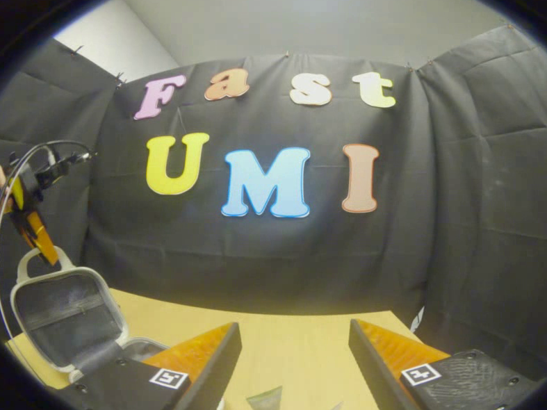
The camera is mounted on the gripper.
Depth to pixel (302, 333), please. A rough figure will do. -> It's about 58 centimeters away.
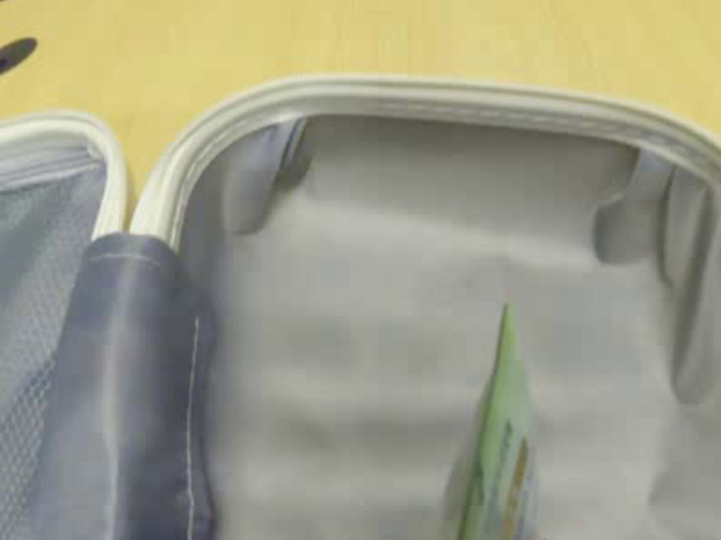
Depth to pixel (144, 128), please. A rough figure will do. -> It's about 34 centimeters away.
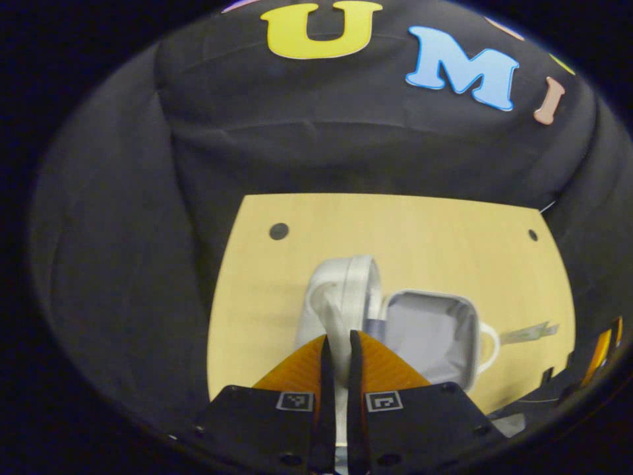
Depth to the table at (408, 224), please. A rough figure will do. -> It's about 59 centimeters away.
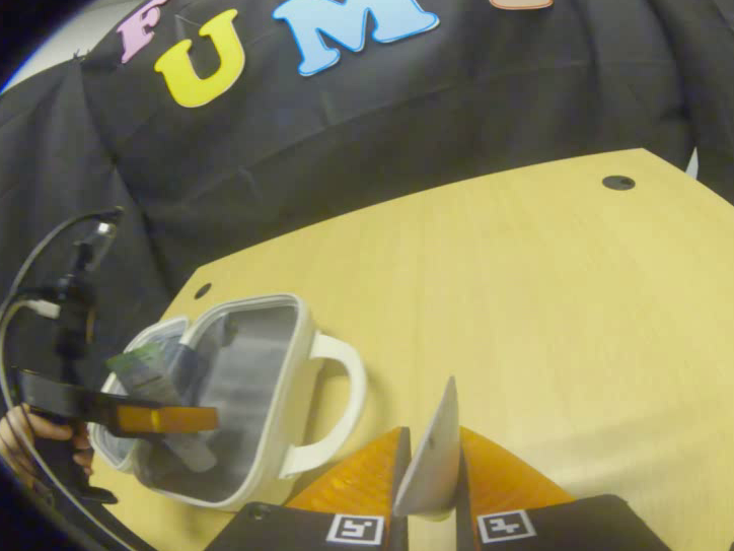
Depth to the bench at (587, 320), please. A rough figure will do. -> It's about 28 centimeters away.
